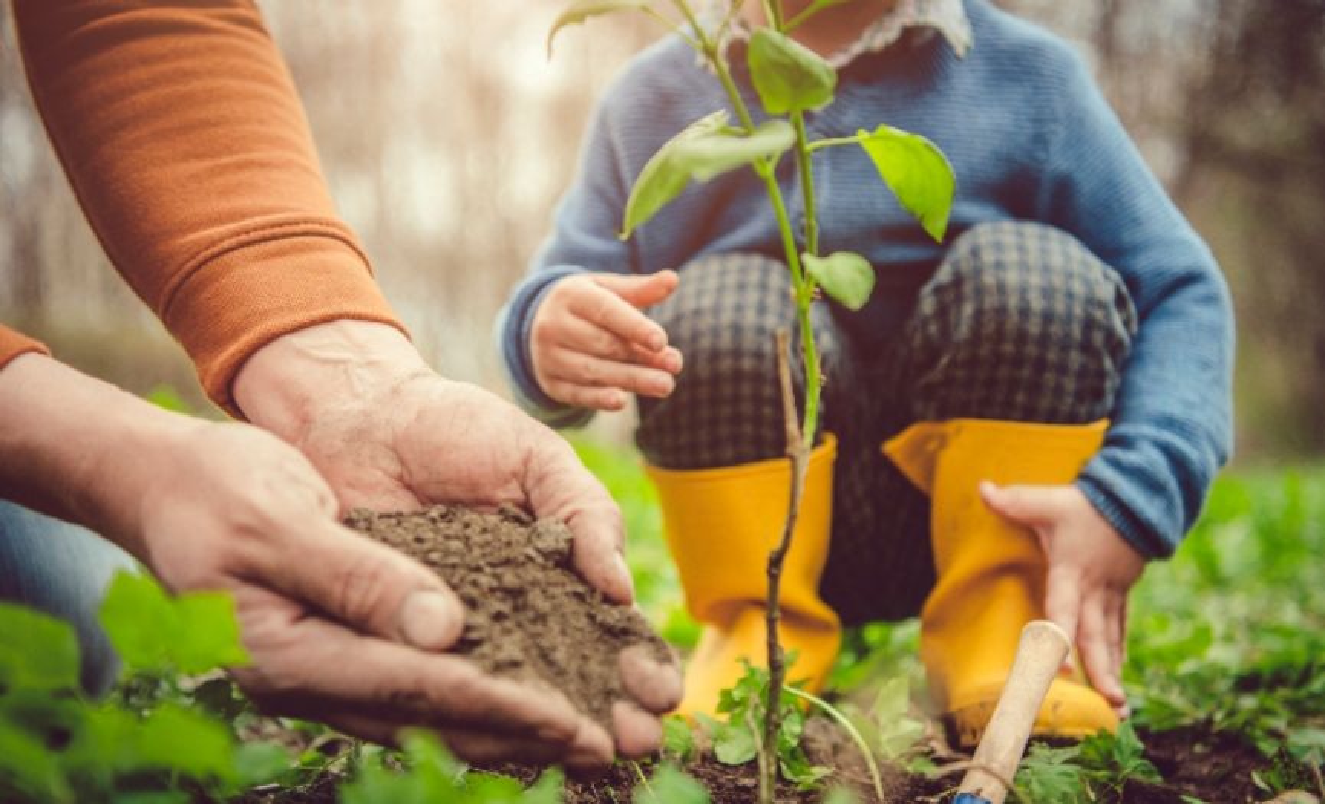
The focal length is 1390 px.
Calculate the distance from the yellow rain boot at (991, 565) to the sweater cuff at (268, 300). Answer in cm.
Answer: roughly 44.2 centimeters
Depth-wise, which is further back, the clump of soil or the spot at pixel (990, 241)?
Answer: the spot at pixel (990, 241)
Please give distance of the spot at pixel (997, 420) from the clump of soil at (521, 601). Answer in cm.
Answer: roughly 38.0 centimeters
